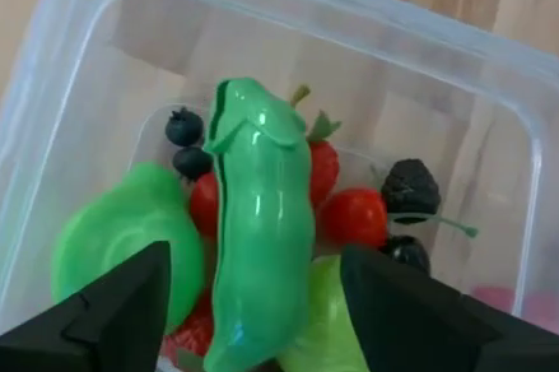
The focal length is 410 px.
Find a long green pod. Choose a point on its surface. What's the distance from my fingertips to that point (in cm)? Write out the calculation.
Where the fingertips would meet: at (265, 263), depth ≈ 11.0 cm
Long green pod: at (256, 144), depth ≈ 12.4 cm
Forward = object depth - fingertip depth = 12.4 - 11.0 = 1.4 cm
Right of the fingertips ≈ -0.1 cm
Down from the fingertips ≈ -3.3 cm
Straight-line distance = √(forward² + right² + down²) = √(1.4² + (-0.1)² + (-3.3)²) = 3.6 cm
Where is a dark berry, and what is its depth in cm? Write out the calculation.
Position in the image: (186, 125)
Edge pixels: (176, 144), (192, 112)
Span in pixels = √((192 - 176)² + (144 - 112)²) = 36 px
Physical span ≈ 1.4 cm
Depth = focal length × physical span / span in pixels = 410 × 1.4 / 36 = 15.9 cm
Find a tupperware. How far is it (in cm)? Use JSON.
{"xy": [152, 27], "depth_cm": 18.7}
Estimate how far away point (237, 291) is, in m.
0.122
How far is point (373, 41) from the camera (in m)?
0.204
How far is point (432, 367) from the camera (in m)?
0.069
